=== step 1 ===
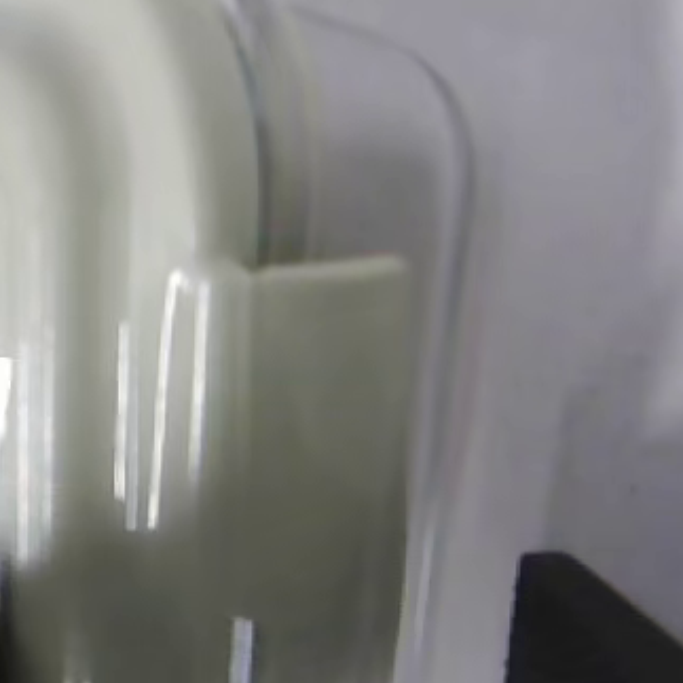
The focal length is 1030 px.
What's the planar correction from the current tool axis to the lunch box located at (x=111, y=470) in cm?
1.3 cm to the left, then 3.1 cm up
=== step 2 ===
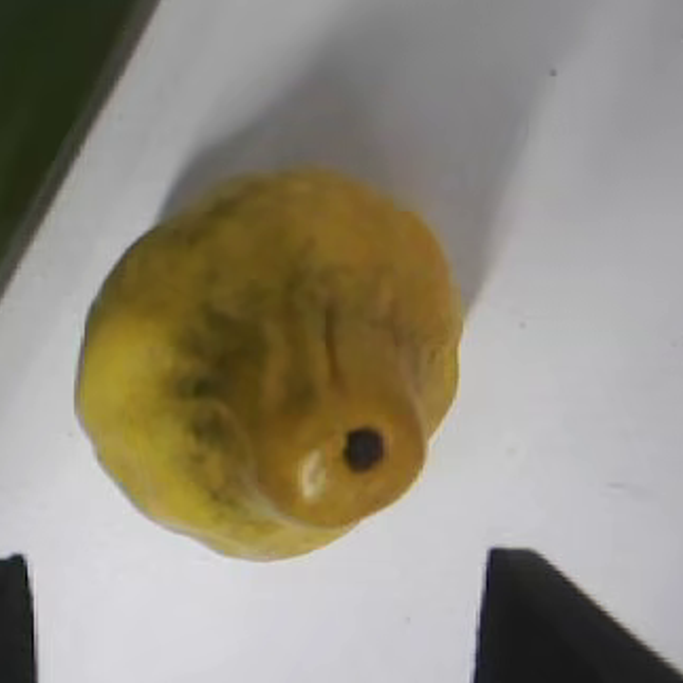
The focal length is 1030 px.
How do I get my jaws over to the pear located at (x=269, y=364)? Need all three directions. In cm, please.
0.3 cm to the right, then 1.4 cm up, then 4.7 cm forward
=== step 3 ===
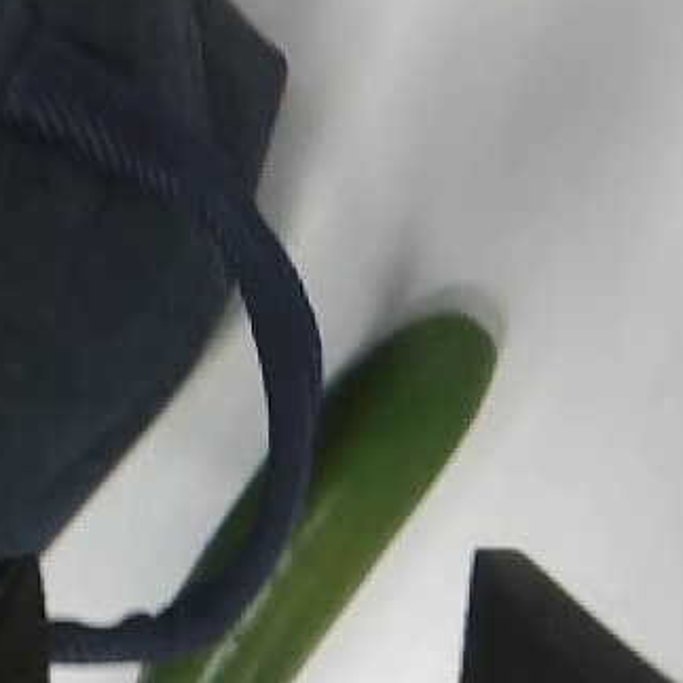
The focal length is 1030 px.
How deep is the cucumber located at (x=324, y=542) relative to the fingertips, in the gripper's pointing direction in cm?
around 17.0 cm
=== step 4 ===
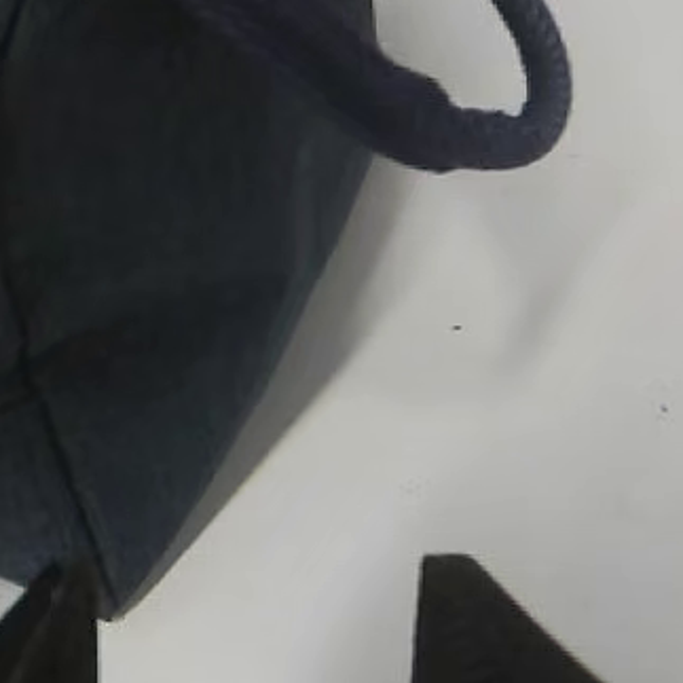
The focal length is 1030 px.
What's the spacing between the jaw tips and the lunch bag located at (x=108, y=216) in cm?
around 10.0 cm
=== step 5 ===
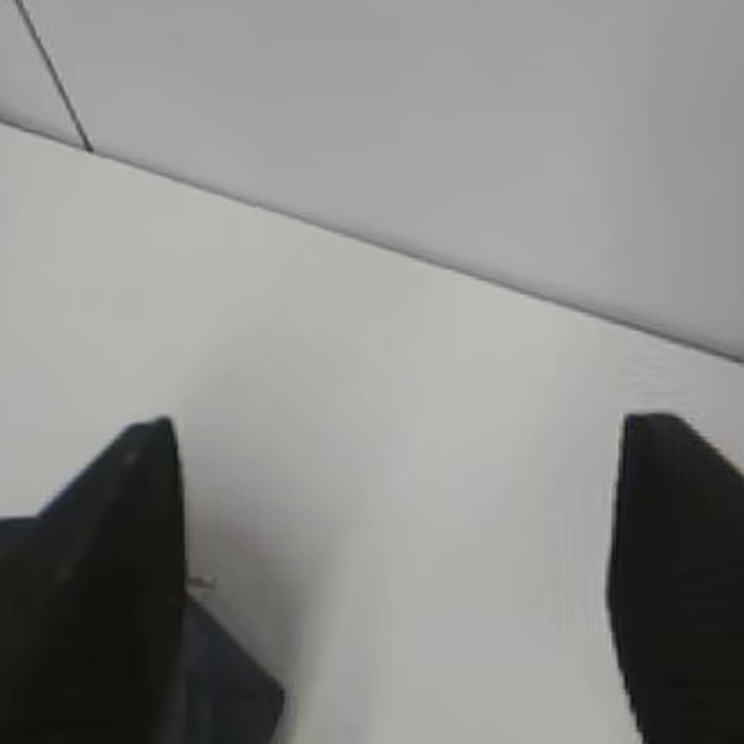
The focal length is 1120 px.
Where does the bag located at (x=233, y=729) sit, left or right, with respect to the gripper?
left
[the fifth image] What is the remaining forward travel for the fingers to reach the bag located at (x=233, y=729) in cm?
around 25.9 cm
